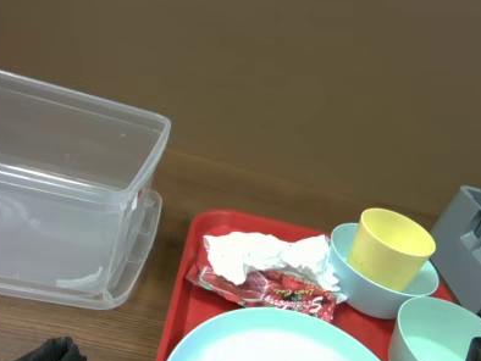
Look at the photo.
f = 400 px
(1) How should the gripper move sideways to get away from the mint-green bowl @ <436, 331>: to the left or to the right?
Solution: left
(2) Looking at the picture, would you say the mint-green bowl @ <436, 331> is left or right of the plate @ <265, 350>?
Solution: right
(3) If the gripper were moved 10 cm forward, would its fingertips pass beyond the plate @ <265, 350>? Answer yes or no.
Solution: no
